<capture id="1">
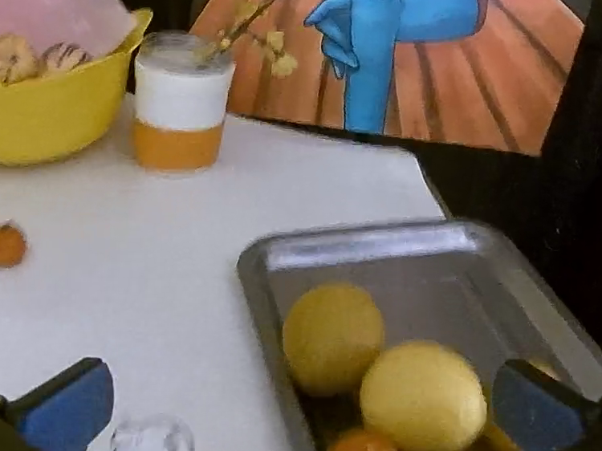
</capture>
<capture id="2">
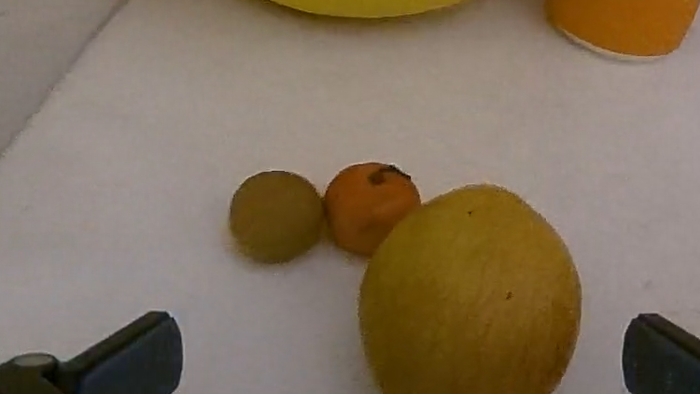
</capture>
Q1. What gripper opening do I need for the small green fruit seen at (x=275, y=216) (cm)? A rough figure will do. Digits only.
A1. 3

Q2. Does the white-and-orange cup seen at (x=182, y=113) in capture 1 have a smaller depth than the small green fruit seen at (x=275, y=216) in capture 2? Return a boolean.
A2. false

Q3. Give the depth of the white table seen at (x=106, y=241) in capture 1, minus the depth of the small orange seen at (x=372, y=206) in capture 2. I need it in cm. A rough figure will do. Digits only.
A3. 20

